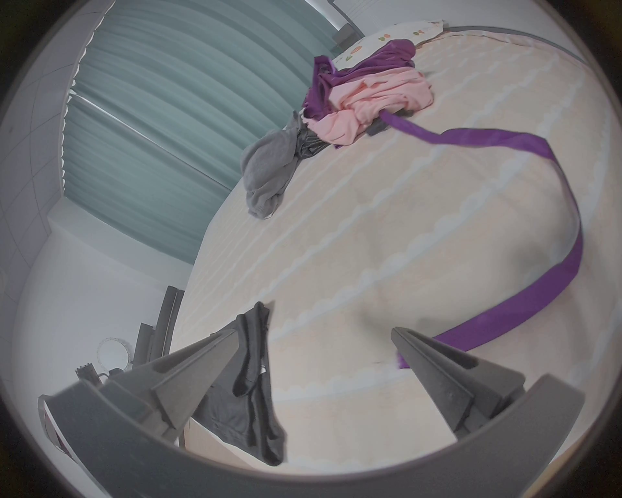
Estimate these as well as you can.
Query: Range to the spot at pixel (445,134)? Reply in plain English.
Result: Somewhere near 13.2 cm.
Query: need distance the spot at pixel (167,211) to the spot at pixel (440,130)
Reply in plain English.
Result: Somewhere around 241.2 cm.
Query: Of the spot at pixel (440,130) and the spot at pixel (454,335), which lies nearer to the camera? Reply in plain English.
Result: the spot at pixel (454,335)
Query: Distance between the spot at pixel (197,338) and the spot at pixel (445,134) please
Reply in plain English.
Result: That's roughly 72.3 cm.
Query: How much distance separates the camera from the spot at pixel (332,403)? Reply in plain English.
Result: 11.3 cm, roughly.
